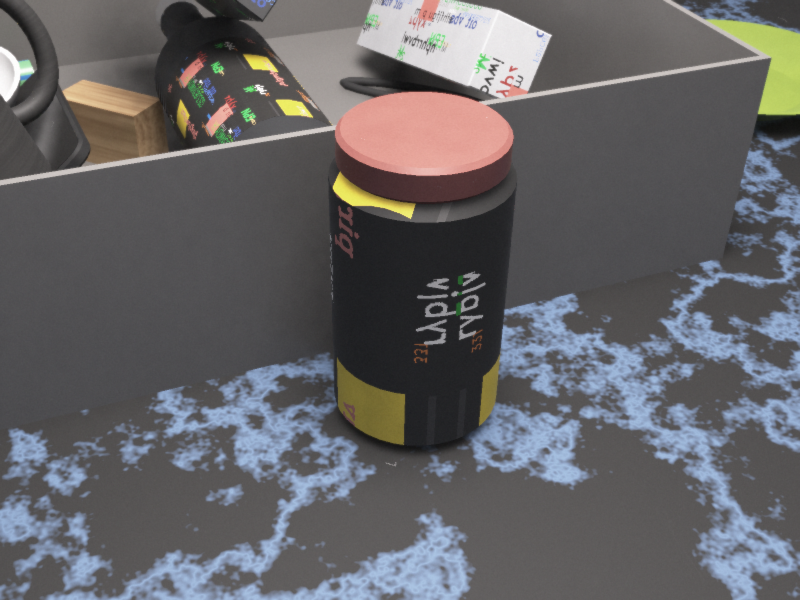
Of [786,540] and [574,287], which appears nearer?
[786,540]

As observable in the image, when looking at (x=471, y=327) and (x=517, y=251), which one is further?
(x=517, y=251)

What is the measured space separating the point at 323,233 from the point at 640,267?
0.192 meters

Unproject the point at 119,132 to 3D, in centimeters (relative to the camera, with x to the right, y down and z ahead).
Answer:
(-17.3, -10.3, 62.0)

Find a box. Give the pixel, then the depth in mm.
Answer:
(457,43), 625 mm

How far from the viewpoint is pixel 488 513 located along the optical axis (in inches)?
16.36

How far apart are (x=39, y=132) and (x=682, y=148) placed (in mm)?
356

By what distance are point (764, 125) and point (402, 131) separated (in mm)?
419

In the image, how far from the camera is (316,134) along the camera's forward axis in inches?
16.86

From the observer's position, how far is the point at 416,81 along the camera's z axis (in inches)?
29.75

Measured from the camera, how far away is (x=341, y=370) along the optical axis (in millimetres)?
439

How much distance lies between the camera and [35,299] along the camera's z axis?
42.1cm

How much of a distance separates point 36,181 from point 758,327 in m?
0.357

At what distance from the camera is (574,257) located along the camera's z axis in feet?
1.733

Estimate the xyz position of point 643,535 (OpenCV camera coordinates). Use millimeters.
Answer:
(98, 95, 407)

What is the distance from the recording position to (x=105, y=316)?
438 mm

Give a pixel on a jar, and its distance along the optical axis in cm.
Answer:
(419, 263), 38.2 cm

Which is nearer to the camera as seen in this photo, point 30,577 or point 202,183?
point 30,577

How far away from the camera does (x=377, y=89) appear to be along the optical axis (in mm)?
728
